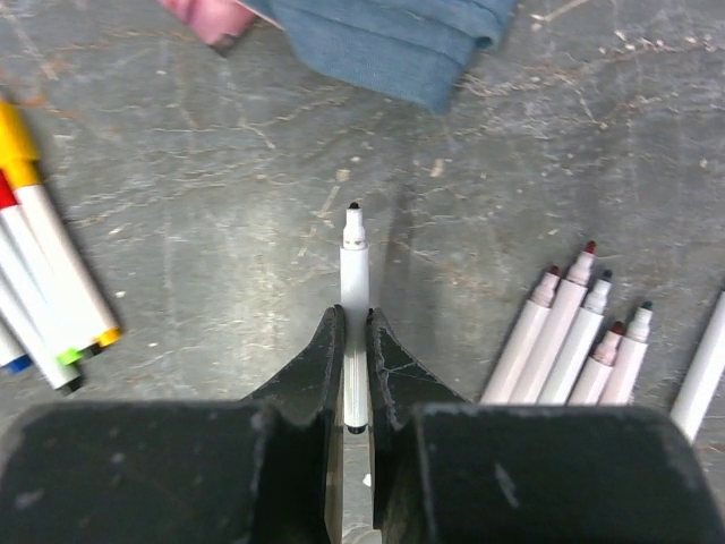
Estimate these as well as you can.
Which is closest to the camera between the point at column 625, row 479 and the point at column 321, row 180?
The point at column 625, row 479.
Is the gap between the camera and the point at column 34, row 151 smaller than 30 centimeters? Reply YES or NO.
YES.
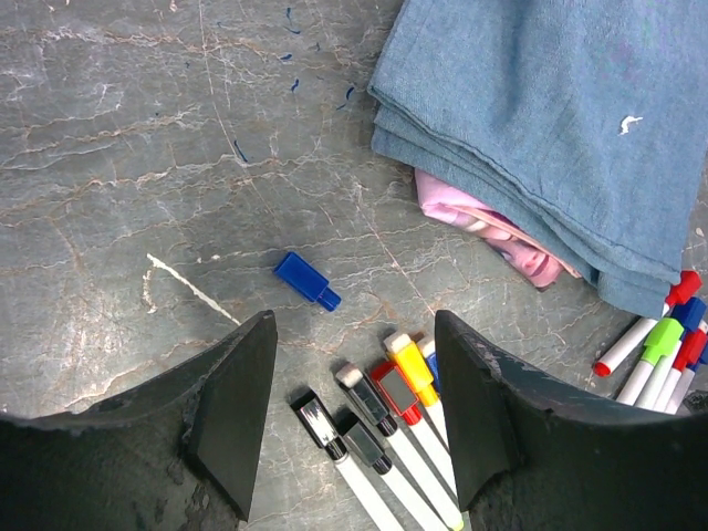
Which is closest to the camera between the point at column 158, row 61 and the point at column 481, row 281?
The point at column 158, row 61.
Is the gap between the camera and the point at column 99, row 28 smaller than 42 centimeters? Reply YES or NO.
YES.
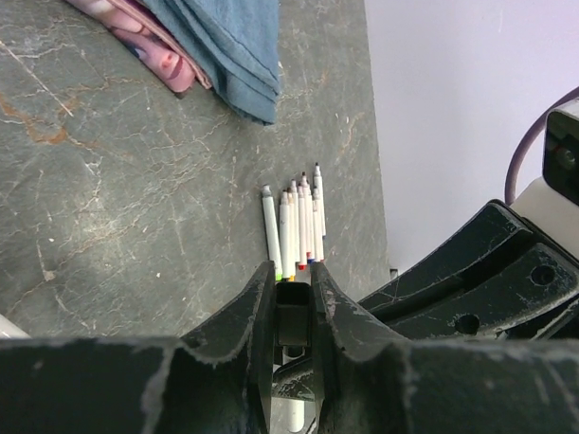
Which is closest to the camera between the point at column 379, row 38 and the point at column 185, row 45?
The point at column 185, row 45.
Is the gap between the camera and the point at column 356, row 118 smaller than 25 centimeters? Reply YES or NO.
NO.
